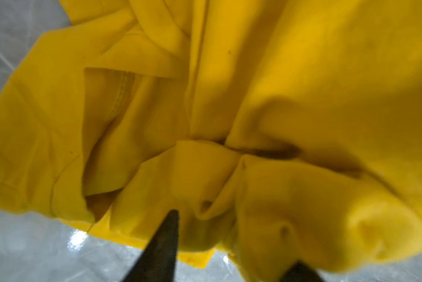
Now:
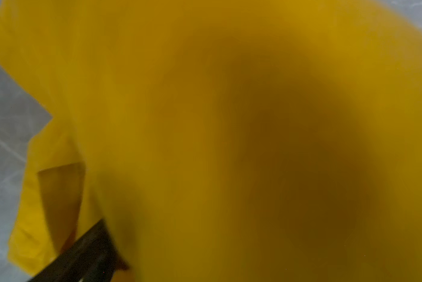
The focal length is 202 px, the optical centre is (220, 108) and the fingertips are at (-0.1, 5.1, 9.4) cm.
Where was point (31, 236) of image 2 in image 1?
[0, 151]
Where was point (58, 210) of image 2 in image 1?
[88, 118]
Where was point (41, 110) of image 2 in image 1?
[57, 8]
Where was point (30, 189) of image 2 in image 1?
[19, 92]
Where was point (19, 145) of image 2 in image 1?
[1, 37]
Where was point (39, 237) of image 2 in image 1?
[12, 156]
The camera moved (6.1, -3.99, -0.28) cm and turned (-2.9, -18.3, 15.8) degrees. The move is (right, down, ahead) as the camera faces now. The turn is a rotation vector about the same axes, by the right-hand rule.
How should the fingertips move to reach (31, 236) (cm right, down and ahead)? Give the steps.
Match in image 1: (0, 151)
Lens distortion: small
Corrected for the turn = (0, 151) rotated by (2.9, 18.3, -15.8) degrees = (121, 170)
Parallax in x = 121 - 31 = 90 px
Pixels from centre = 121 - 220 = -99 px
Depth = (focal length * move right - pixels from centre * move ahead) / parallax = (202 * 6.1 - (-99) * (-0.28)) / 90 = (1232.2 - 27.72) / 90 = 1204.48 / 90 = 13.4 cm
Right of the camera: about -12.6 cm
Down from the camera: about 7.9 cm
Offset = (right, down, depth) - fingertips = (-12.6, 7.9, 13.4) - (-0.1, 5.1, 9.4) = (-12.5, 2.8, 4.0) cm
Between the fingers? no
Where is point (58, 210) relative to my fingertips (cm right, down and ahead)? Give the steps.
Match in image 1: (88, 118)
Lens distortion: small
Corrected for the turn = (88, 118) rotated by (2.9, 18.3, -15.8) degrees = (171, 130)
Parallax in x = 171 - 58 = 113 px
Pixels from centre = 171 - 220 = -49 px
Depth = (focal length * move right - pixels from centre * move ahead) / parallax = (202 * 6.1 - (-49) * (-0.28)) / 113 = (1232.2 - 13.72) / 113 = 1218.48 / 113 = 10.8 cm
Right of the camera: about -8.7 cm
Down from the camera: about 5.1 cm
Offset = (right, down, depth) - fingertips = (-8.7, 5.1, 10.8) - (-0.1, 5.1, 9.4) = (-8.6, 0.0, 1.4) cm
Between the fingers? no
